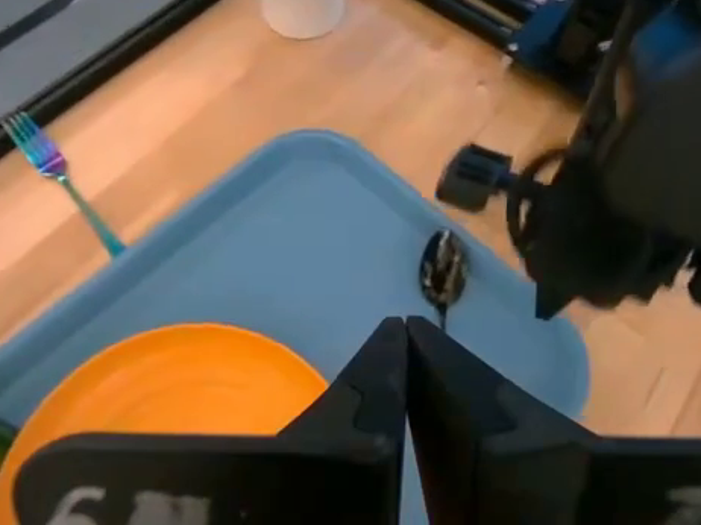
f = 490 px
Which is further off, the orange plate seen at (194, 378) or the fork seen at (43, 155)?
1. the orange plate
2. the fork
2
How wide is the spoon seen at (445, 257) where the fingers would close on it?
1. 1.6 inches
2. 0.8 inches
1
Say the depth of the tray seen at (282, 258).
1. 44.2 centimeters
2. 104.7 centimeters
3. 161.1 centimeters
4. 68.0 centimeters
1
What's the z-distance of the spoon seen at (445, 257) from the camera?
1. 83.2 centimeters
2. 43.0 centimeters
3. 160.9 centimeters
2
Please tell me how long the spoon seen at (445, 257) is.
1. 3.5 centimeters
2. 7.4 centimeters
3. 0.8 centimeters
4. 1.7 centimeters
2
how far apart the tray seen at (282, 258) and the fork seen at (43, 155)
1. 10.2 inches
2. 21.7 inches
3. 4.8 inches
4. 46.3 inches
1
